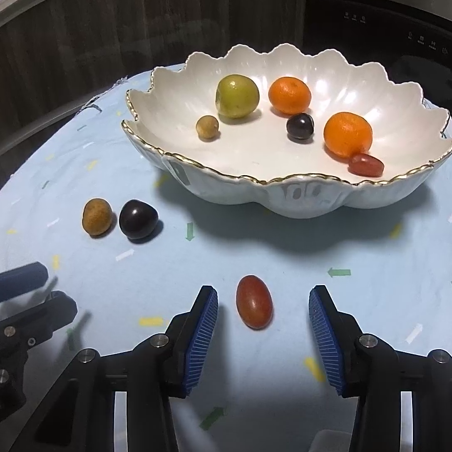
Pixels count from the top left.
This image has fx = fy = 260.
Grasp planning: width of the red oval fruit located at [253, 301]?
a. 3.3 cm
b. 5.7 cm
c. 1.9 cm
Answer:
c.
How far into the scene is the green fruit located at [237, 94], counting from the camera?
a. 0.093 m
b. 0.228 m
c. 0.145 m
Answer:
b.
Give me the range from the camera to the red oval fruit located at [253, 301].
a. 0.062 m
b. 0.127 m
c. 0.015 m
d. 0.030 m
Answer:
b.
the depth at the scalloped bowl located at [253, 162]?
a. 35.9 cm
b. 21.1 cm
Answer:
b.
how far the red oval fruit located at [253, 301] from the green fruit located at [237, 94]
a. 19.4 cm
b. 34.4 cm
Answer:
a.
